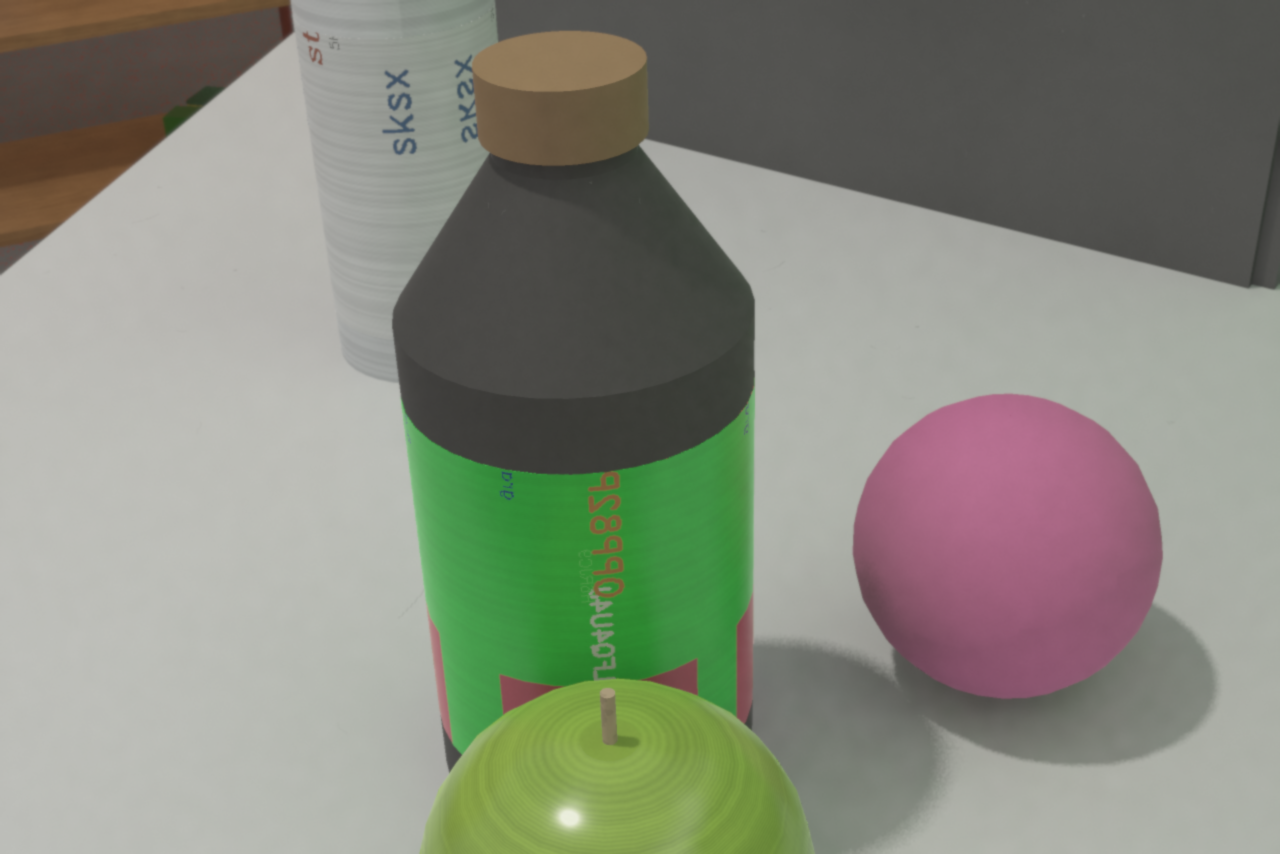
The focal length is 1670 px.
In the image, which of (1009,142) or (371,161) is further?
(1009,142)

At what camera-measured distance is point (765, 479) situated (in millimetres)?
454

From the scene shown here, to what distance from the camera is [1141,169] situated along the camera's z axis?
541mm

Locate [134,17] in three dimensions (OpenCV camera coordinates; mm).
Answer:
(-623, -504, 2058)

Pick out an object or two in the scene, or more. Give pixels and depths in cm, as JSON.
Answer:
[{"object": "bottle", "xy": [577, 405], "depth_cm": 28.4}]

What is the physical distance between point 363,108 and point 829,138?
20.9 cm

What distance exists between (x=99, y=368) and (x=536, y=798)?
301 millimetres

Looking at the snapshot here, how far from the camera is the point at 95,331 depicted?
0.537 meters

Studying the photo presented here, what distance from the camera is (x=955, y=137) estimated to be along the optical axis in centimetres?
57.6

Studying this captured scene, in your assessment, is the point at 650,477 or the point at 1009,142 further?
the point at 1009,142

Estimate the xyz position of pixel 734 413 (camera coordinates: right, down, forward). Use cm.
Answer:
(1.7, -0.2, 30.4)

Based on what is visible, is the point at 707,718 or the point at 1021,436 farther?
the point at 1021,436

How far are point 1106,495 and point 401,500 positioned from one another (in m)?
0.193

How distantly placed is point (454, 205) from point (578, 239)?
0.653ft

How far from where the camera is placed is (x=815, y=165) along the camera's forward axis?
2.022 feet

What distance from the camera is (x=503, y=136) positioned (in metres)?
0.281

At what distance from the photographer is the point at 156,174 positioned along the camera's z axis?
25.36 inches

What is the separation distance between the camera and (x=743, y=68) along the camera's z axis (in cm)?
61.6
